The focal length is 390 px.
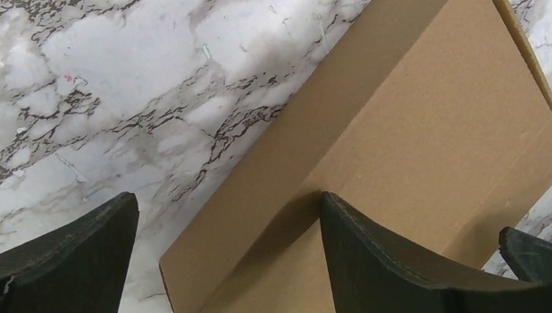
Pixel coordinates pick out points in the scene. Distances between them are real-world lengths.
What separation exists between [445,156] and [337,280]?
8.1cm

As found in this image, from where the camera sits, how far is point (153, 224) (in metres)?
0.177

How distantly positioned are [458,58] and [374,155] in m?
0.051

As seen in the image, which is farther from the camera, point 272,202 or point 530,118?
point 530,118

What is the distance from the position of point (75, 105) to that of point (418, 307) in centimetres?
13.7

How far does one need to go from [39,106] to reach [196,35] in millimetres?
68

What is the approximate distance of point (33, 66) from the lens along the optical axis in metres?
0.135

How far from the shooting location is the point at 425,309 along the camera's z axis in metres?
0.067

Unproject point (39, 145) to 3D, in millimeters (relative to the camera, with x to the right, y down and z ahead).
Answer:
(-93, -4, 145)

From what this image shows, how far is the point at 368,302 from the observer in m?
0.096

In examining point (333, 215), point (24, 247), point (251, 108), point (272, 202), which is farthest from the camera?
point (251, 108)

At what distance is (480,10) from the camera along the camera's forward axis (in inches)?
6.09

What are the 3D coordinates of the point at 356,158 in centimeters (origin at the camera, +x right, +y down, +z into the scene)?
(3.1, 0.1, 15.2)

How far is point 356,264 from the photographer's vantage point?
105mm

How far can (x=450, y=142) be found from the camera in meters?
0.171

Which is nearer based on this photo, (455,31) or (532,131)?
(455,31)

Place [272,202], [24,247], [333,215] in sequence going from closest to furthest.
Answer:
[24,247], [333,215], [272,202]

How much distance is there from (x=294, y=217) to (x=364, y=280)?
5.3 cm

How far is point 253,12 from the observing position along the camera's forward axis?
16.6cm

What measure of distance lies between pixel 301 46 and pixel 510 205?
0.136 metres

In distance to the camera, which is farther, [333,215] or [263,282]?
[263,282]

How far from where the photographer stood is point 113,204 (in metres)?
0.126

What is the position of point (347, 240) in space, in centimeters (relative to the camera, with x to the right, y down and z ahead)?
(2.0, 2.4, 11.3)
